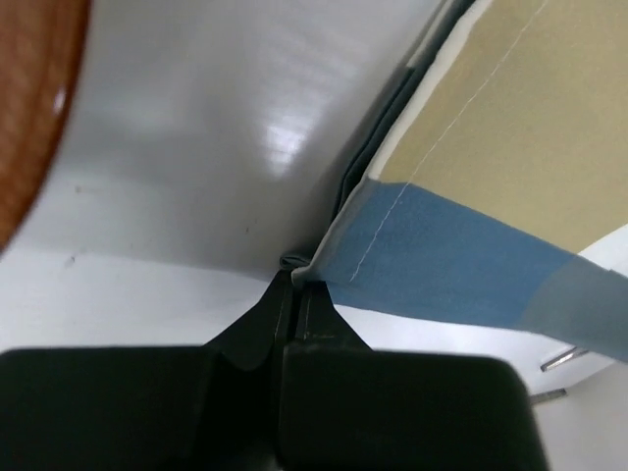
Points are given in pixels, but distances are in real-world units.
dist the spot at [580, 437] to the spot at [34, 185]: 96.3cm.
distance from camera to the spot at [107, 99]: 8.1cm.
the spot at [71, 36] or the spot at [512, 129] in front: The spot at [71, 36].
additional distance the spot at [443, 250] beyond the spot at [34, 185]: 7.3cm.
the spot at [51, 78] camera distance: 7.4cm.
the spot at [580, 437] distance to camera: 74.3cm.
